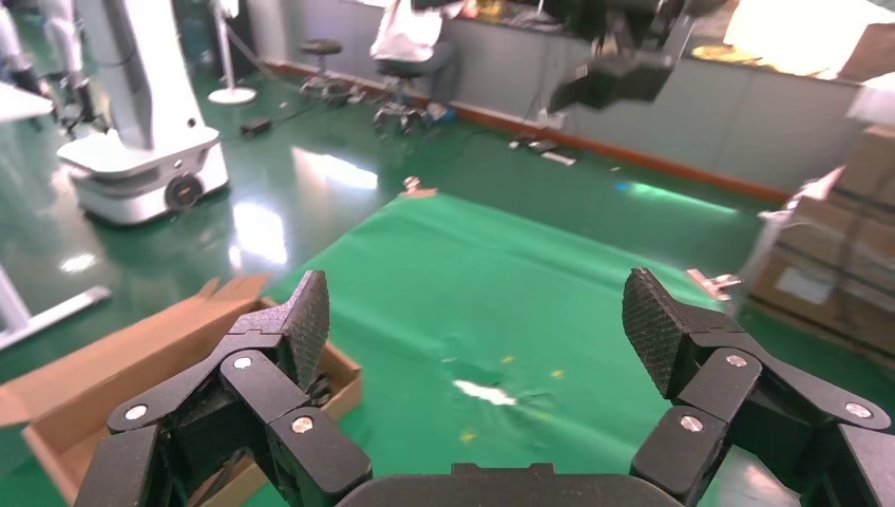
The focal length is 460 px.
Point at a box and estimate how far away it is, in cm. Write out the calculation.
Position in the image: (797, 296)
Endpoints: (817, 335), (840, 290)
Apparent span = √((840 - 817)² + (335 - 290)²) = 51 px
True span ≈ 20.0 cm
Distance from the camera = focal length · true span / apparent span = 460 · 20.0 / 51 = 180.4 cm
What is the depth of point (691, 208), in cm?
271.9
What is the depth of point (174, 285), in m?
1.832
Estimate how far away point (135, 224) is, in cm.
214.4
